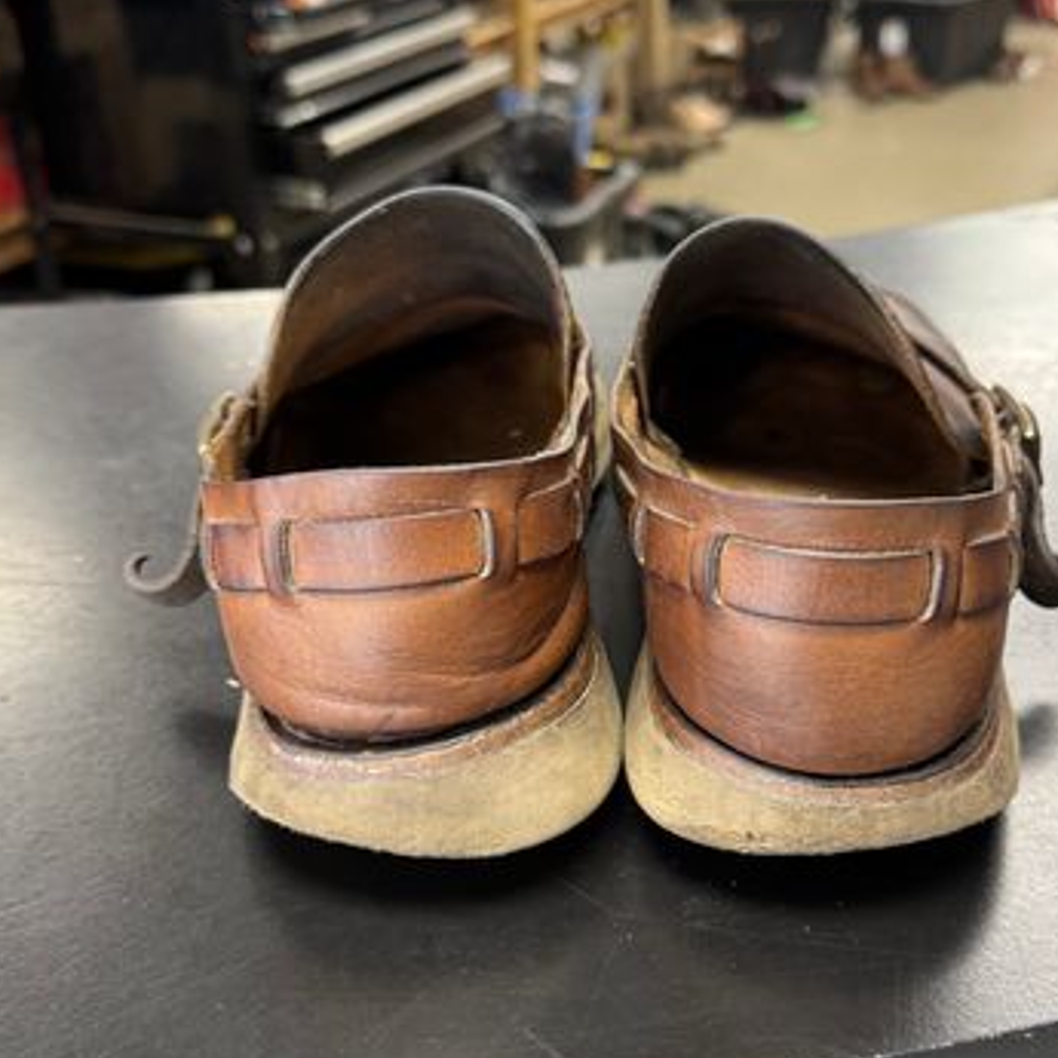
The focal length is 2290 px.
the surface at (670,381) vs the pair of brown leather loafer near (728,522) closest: pair of brown leather loafer near (728,522)
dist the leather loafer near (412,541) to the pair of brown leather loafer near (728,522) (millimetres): 72
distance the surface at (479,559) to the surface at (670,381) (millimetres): 171
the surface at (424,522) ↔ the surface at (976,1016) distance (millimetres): 167
